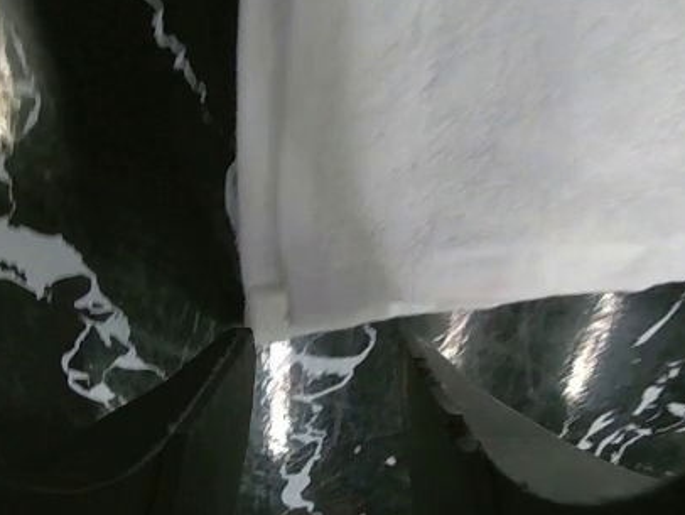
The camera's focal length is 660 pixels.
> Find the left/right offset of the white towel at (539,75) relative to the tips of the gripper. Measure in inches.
1.7 inches to the right or so.
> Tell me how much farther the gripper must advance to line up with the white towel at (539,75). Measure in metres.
The white towel at (539,75) is 0.031 metres ahead.
